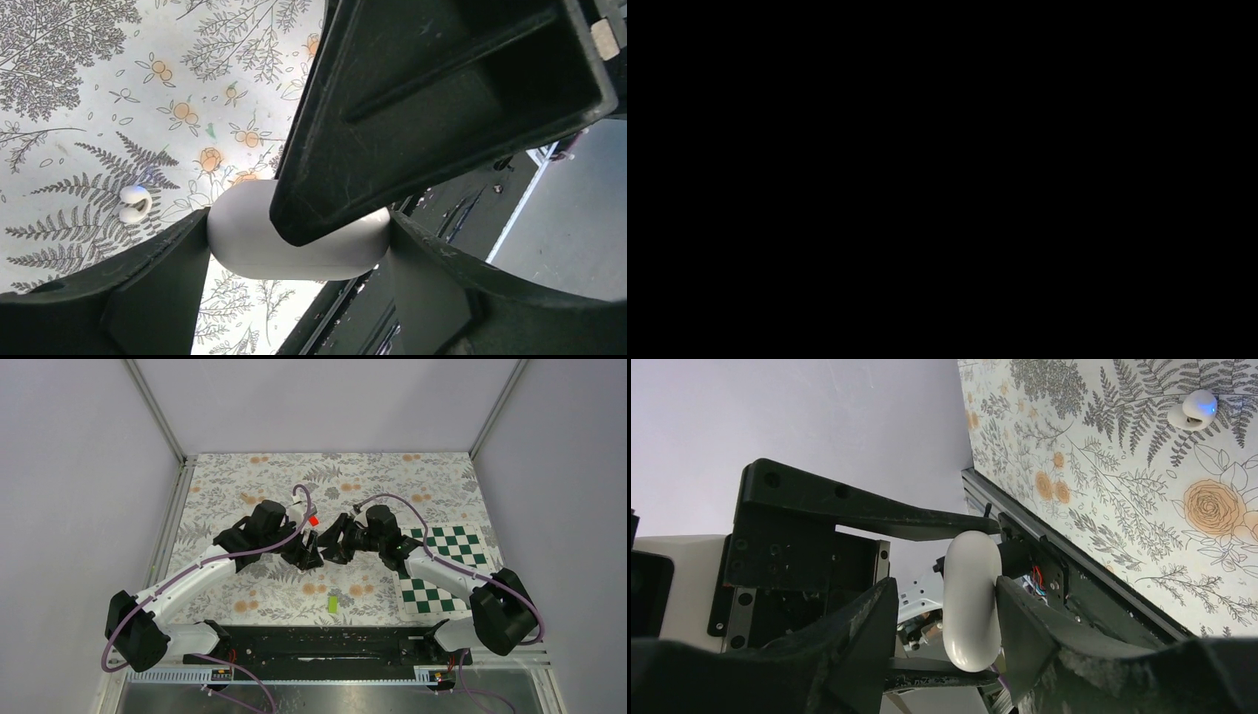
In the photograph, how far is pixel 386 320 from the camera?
380 millimetres

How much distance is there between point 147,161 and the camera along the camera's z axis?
28.1cm

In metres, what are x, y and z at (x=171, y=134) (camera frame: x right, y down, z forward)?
(-0.111, -0.033, 0.288)

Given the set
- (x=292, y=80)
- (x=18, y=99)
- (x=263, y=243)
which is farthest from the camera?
(x=292, y=80)

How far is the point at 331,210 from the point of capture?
3.78 inches

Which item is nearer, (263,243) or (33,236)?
(263,243)

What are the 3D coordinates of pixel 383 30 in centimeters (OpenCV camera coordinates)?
(1.6, -3.4, 8.7)

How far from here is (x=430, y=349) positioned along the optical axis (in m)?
0.099

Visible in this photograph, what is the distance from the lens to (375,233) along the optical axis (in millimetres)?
129

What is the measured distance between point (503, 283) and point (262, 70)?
0.907 feet

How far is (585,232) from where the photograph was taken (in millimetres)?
516

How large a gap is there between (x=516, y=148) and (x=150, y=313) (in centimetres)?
9.2

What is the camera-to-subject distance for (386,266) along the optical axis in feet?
1.240

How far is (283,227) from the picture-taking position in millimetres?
99

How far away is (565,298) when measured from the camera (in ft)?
0.233

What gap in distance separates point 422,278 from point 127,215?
0.235m

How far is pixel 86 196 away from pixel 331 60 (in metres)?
0.248

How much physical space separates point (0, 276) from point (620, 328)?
1.052ft

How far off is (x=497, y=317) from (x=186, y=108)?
0.274m

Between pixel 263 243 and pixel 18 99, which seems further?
pixel 18 99

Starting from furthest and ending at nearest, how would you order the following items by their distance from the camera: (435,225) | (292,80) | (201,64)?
(435,225) → (292,80) → (201,64)

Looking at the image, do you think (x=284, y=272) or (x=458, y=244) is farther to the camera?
(x=458, y=244)

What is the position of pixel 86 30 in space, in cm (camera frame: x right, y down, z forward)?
(-16.3, -10.5, 26.1)
